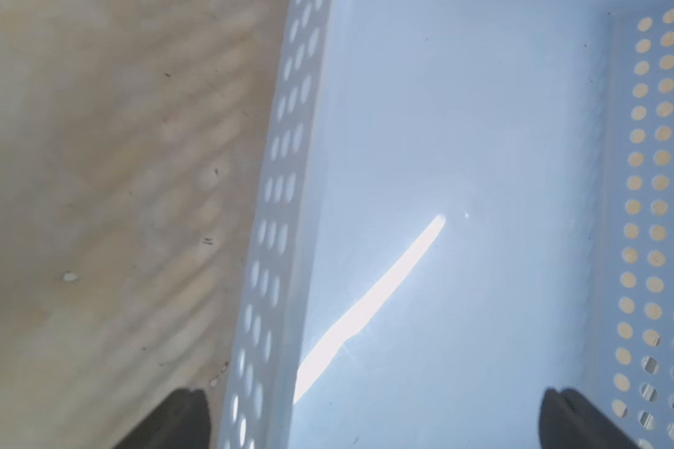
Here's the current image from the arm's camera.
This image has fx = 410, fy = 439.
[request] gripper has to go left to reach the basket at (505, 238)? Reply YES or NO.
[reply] NO
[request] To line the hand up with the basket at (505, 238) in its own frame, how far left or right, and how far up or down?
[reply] right 3.1 inches, down 1.9 inches
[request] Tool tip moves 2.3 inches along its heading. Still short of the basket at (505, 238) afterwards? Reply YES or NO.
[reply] YES
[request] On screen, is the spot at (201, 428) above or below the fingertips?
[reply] below
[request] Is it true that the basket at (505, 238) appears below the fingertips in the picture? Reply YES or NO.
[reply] NO
